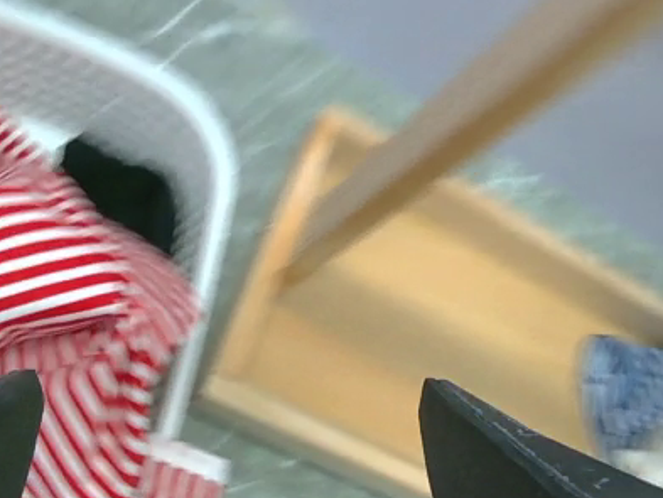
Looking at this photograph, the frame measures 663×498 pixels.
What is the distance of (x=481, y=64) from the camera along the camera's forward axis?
0.285 meters

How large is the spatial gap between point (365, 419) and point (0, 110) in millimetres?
328

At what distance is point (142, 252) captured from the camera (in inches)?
11.83

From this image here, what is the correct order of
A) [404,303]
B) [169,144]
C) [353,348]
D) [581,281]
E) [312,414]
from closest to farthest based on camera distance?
[169,144]
[312,414]
[353,348]
[404,303]
[581,281]

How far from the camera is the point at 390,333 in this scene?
509 millimetres

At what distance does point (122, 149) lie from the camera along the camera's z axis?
1.436 ft

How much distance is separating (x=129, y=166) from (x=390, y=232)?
0.216 metres

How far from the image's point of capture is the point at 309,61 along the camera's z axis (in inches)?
22.49

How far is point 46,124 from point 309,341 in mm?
235

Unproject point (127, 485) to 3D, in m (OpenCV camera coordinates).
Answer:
(-0.090, 0.104, 0.276)

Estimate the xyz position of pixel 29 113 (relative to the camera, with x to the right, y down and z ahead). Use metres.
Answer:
(-0.200, -0.090, 0.427)

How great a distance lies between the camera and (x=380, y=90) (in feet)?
1.954

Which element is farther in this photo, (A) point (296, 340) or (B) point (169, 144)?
(A) point (296, 340)

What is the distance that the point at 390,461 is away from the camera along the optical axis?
0.420 meters

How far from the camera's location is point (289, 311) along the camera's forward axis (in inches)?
18.78

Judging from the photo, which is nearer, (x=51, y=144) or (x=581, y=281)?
(x=51, y=144)

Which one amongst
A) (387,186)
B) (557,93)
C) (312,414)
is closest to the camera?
(557,93)

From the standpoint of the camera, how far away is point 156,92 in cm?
40.4

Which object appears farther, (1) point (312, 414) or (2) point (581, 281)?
(2) point (581, 281)

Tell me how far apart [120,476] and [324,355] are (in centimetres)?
22.5

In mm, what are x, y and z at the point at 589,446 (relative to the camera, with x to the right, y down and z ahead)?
(212, 164, 557)

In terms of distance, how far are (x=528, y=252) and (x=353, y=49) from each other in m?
0.225

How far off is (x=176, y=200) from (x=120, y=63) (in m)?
0.087
